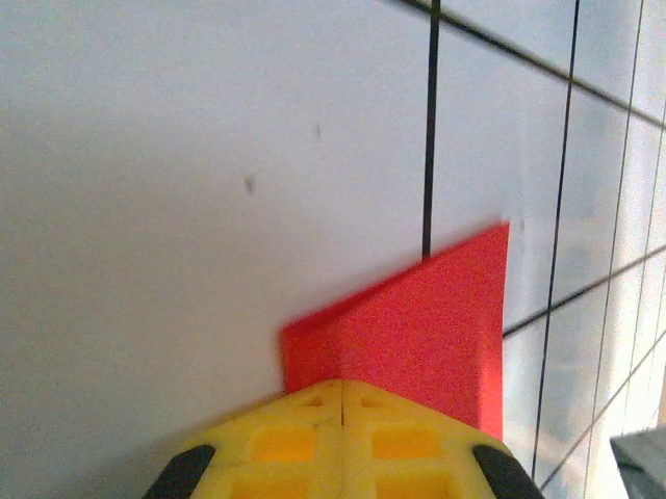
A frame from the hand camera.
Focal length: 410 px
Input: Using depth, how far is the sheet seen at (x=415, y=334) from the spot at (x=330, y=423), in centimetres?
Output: 4.8 centimetres.
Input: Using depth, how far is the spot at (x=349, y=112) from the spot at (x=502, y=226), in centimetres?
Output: 8.0 centimetres.
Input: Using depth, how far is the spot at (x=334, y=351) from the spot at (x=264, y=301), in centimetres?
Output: 2.2 centimetres.
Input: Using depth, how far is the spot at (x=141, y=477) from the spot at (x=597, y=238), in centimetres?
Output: 24.2 centimetres.
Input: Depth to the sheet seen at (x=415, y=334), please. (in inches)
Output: 4.4 inches.
